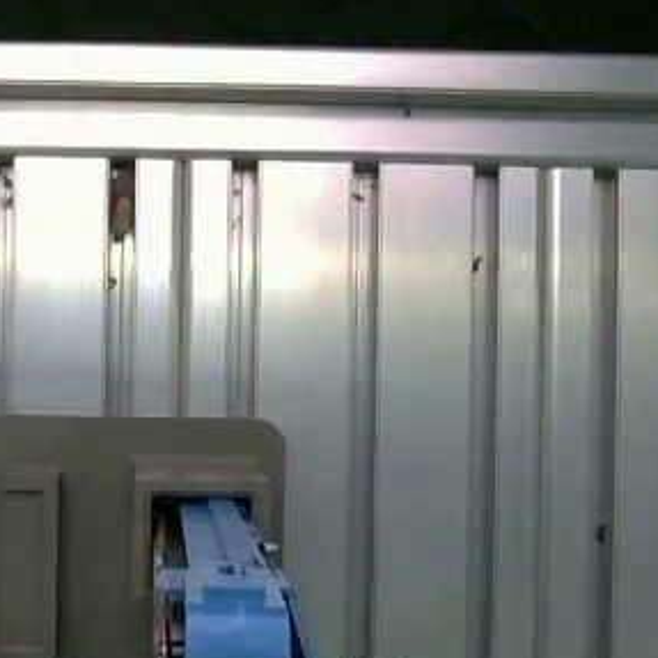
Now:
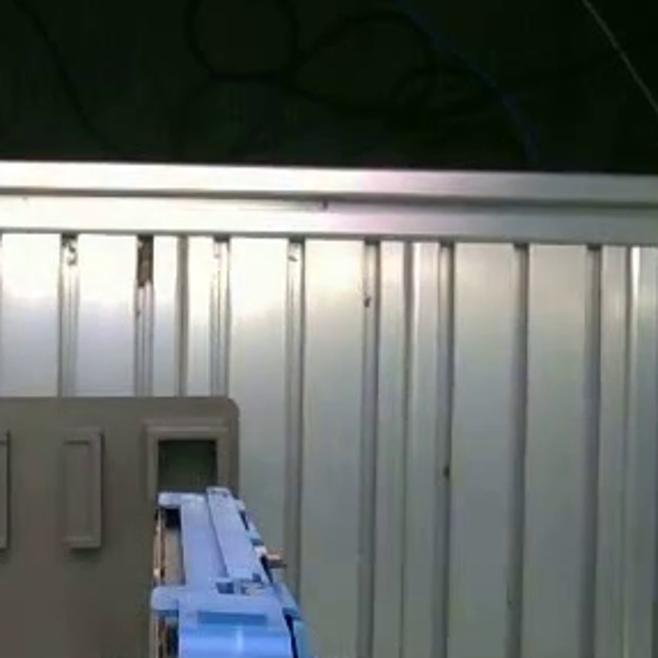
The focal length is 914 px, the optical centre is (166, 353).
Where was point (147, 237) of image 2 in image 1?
[126, 160]
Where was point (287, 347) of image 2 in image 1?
[351, 337]
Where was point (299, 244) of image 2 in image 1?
[368, 172]
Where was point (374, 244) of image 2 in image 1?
[489, 172]
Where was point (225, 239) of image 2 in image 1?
[251, 165]
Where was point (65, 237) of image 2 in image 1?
out of view
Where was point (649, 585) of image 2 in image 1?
out of view
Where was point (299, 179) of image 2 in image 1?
[368, 69]
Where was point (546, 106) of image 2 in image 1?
hidden
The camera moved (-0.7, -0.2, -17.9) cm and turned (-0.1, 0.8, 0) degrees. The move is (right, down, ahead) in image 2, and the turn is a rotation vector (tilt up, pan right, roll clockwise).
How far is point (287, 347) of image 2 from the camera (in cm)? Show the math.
Same point in image 1: (351, 337)
Lens distortion: small
Without the rotation = (351, 337) rotated by (0.1, -0.8, 0) degrees = (338, 335)
Disparity in x = 338 - 287 = 51 px
Pixels from centre = 338 - 166 = 172 px
Depth = (focal length * move right - pixels from centre * move ahead) / disparity = (914 * (-0.7) - 172 * (-17.9)) / 51 = (-639.8 - (-3078.8)) / 51 = 2439 / 51 = 47.8 cm
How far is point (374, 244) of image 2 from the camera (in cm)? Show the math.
Same point in image 1: (489, 172)
Lens distortion: small
Without the rotation = (489, 172) rotated by (0.1, -0.8, 0) degrees = (475, 171)
Disparity in x = 475 - 374 = 101 px
Pixels from centre = 475 - 166 = 309 px
Depth = (focal length * move right - pixels from centre * move ahead) / disparity = (914 * (-0.7) - 309 * (-17.9)) / 101 = (-639.8 - (-5531.1)) / 101 = 4891.3 / 101 = 48.4 cm
